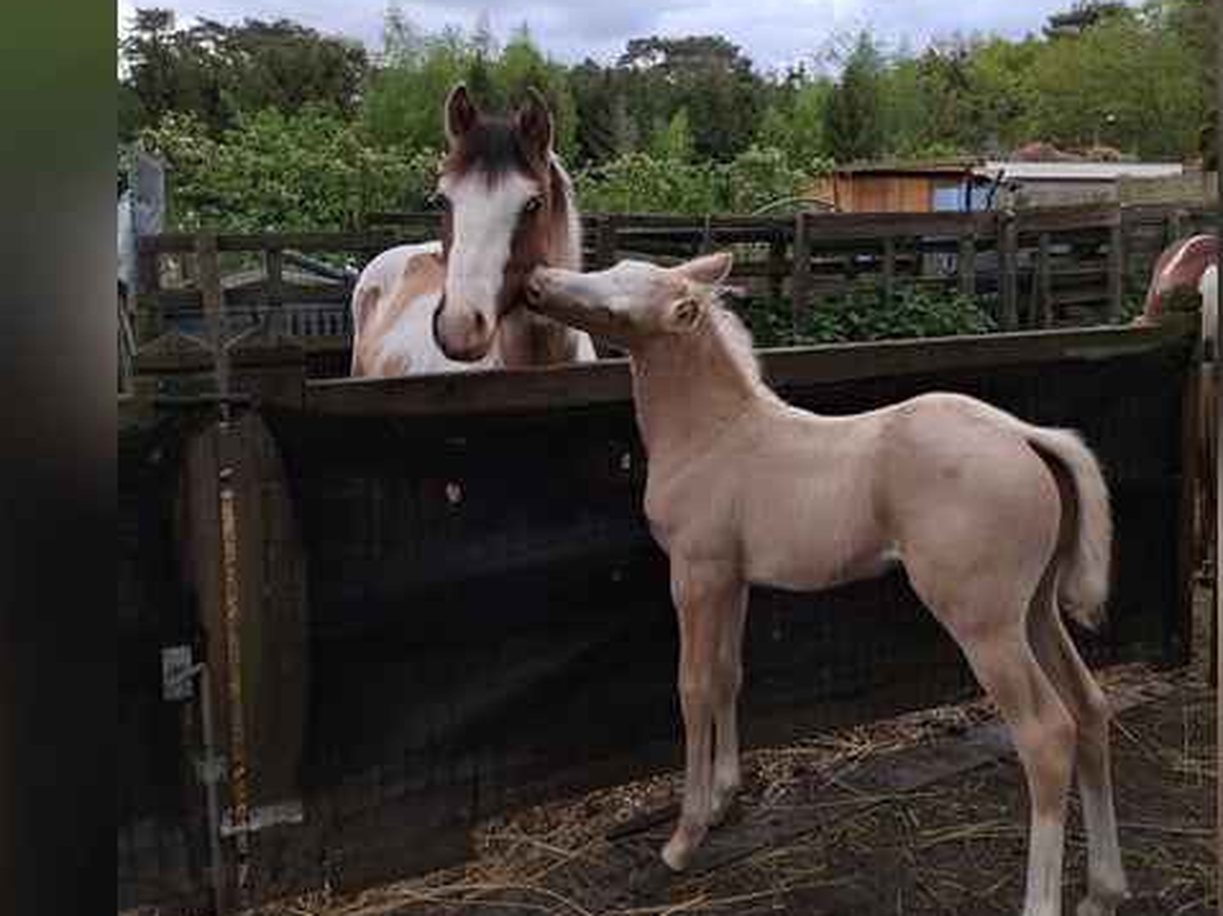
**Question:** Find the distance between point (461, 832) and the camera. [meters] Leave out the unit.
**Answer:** 2.57

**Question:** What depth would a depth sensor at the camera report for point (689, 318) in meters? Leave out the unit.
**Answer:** 2.36

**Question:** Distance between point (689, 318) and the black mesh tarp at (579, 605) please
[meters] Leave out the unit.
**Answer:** 0.79

